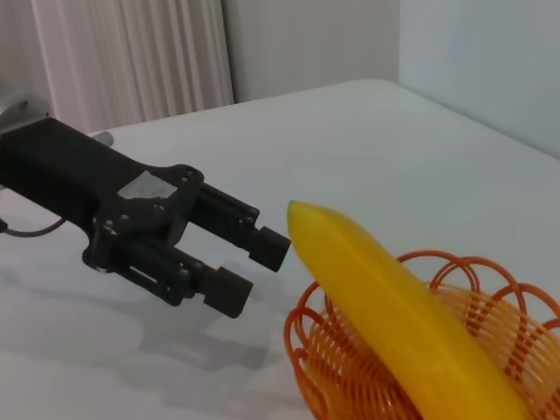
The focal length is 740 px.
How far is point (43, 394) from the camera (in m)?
0.366
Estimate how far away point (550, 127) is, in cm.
59.0
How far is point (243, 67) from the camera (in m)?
1.481
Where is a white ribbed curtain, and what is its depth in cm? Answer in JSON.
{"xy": [151, 18], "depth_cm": 142.4}
